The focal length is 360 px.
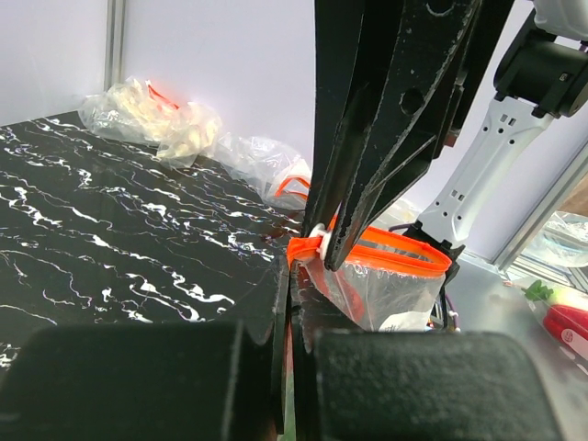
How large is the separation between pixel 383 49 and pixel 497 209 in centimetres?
76.7

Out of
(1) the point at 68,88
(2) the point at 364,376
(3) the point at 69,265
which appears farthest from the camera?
(1) the point at 68,88

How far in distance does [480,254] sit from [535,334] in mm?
243

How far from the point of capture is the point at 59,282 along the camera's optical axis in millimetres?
421

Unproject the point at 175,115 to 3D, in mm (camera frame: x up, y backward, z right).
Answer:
(249, -817, -274)

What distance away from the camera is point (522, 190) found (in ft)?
2.49

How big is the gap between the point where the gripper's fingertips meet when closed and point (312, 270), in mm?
16

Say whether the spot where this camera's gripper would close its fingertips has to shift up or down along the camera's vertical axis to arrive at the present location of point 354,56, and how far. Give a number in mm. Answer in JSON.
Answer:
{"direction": "up", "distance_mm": 83}

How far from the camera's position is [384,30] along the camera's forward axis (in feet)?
0.45

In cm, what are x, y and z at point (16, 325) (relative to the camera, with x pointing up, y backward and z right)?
(-10.4, -36.2, -28.5)

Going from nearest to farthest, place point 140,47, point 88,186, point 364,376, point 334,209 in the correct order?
point 364,376 < point 334,209 < point 88,186 < point 140,47

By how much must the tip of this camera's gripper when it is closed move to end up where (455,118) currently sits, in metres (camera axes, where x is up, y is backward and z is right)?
(0.072, -0.029, 0.082)

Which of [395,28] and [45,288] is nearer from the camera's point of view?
[395,28]

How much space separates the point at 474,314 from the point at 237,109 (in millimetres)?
653

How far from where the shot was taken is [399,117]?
13.5 centimetres

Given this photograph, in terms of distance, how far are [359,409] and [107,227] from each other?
57.1 centimetres

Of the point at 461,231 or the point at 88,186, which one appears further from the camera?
the point at 88,186

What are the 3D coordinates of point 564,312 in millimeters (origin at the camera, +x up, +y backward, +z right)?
(-158, -629, 478)

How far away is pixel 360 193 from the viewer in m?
0.15

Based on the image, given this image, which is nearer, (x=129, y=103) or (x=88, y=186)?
(x=88, y=186)

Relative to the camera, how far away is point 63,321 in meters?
0.38

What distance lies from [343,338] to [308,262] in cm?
12.5

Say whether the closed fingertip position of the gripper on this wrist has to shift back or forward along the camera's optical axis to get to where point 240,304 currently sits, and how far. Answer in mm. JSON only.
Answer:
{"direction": "back", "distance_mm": 52}

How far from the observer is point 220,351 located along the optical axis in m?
0.03

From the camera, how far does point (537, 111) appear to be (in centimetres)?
39.9

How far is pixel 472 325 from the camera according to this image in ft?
2.00

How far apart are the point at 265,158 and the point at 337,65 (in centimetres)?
63.4
